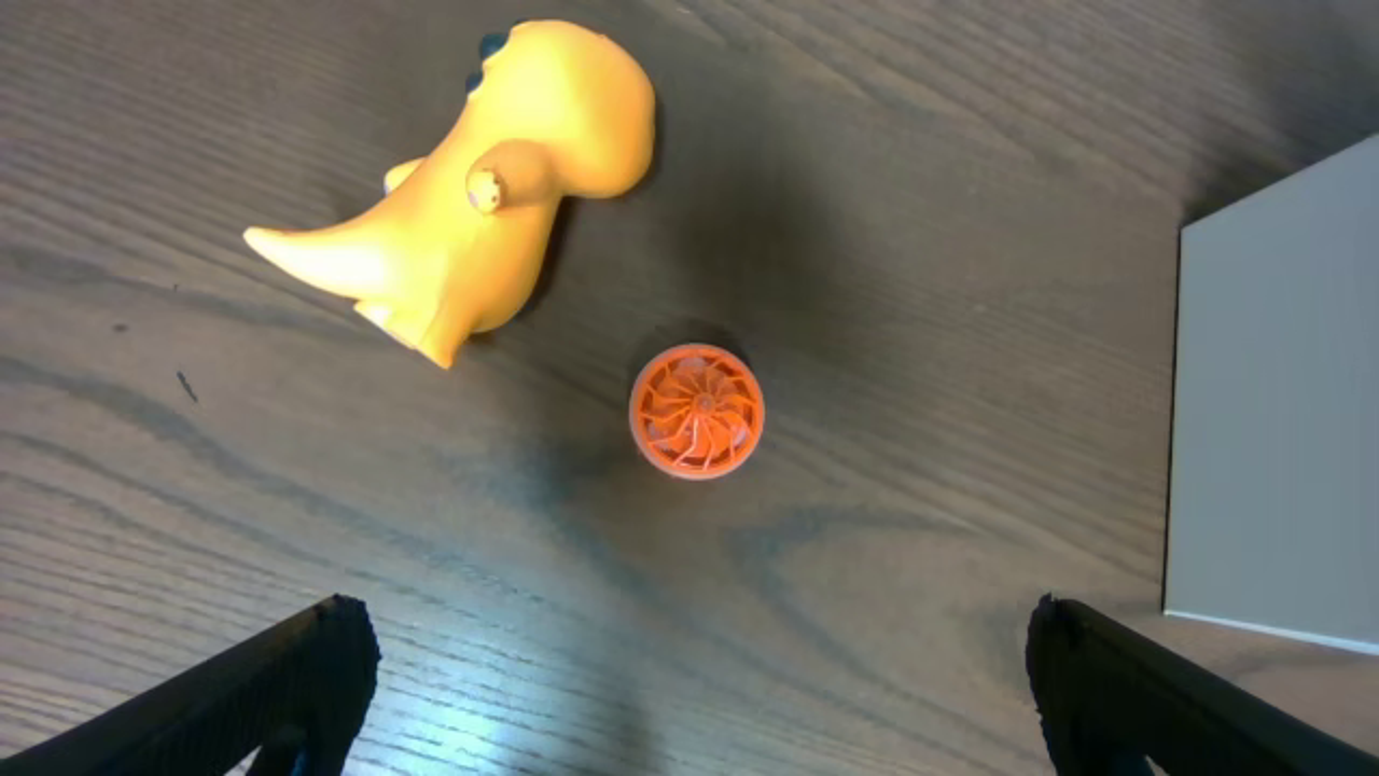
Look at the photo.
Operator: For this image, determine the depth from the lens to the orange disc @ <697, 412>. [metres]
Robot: Approximately 0.259 metres.
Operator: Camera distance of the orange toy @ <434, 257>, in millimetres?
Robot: I'd estimate 224 millimetres.
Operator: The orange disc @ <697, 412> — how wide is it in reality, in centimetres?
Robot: About 5.1 centimetres across.
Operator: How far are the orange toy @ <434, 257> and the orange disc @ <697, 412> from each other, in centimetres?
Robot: Around 10.5 centimetres, point to point.
